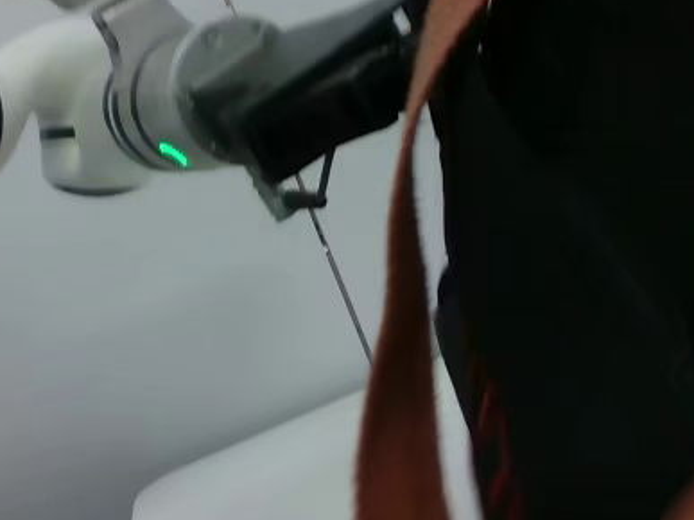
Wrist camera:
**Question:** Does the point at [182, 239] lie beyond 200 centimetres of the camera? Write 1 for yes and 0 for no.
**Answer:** 0

